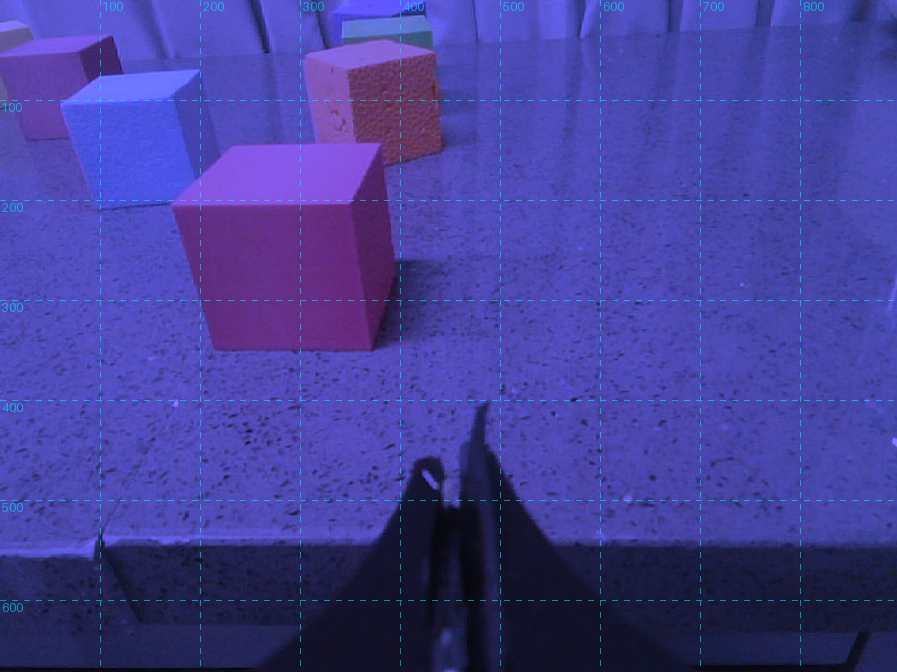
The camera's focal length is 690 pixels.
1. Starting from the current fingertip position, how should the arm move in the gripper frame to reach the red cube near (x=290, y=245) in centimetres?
left: 6, up: 1, forward: 13
